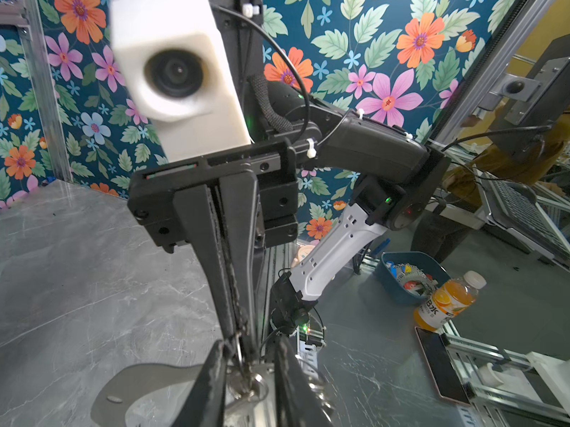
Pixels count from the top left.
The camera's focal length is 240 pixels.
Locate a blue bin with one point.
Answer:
(409, 278)
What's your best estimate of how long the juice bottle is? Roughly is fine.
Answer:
0.20 m.
